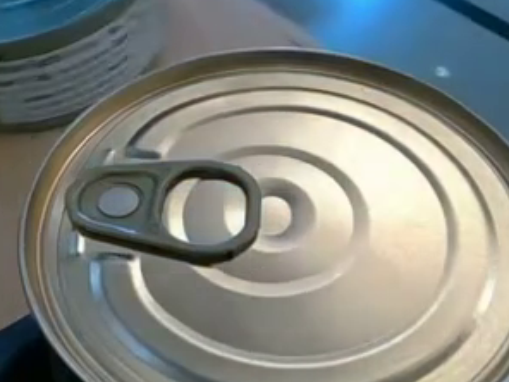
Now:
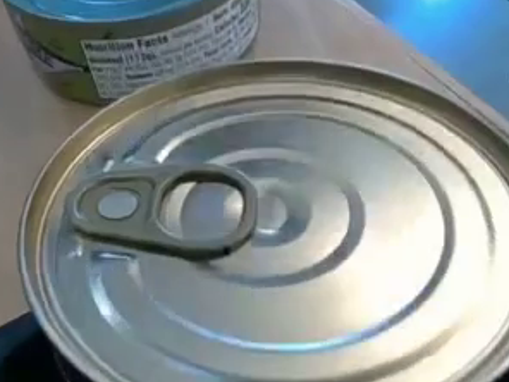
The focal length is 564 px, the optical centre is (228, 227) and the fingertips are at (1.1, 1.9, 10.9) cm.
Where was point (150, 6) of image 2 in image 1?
[42, 24]
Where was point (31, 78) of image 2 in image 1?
out of view
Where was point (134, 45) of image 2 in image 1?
[29, 66]
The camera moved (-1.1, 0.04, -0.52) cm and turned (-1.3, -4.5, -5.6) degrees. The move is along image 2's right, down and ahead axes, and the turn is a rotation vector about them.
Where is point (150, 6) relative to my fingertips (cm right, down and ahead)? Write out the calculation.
Same point in image 1: (42, 24)
Lens distortion: small
With the camera's turn undone = (42, 24) rotated by (1.3, 4.5, 5.6) degrees = (109, -1)
Parallax in x = 109 - 150 = -41 px
Pixels from centre = 109 - 228 = -119 px
Depth = (focal length * move right - pixels from centre * move ahead) / parallax = (564 * (-1.1) - (-119) * (-0.52)) / (-41) = (-620.4 - 61.88) / (-41) = -682.28 / (-41) = 16.6 cm
Right of the camera = (x - centre x) * depth / focal length = (150 - 228) * 16.6 / 564 = -2.3 cm
Down from the camera = (y - centre y) * depth / focal length = (6 - 227) * 16.6 / 564 = -6.5 cm
Offset = (right, down, depth) - fingertips = (-2.3, -6.5, 16.6) - (1.1, 1.9, 10.9) = (-3.4, -8.4, 5.7) cm
Would the fingertips close on that exact spot? no
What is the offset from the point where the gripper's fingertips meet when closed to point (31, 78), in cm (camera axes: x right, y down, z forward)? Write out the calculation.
Same point in image 1: out of view, so can't triangulate
Depth by eye: about 19.4 cm
Right of the camera = (x - centre x) * depth / focal length = (31 - 228) * 19.4 / 564 = -6.8 cm
Down from the camera = (y - centre y) * depth / focal length = (78 - 227) * 19.4 / 564 = -5.1 cm
Offset = (right, down, depth) - fingertips = (-6.8, -5.1, 19.4) - (1.1, 1.9, 10.9) = (-7.9, -7.0, 8.5) cm
Would the fingertips close on that exact spot? no
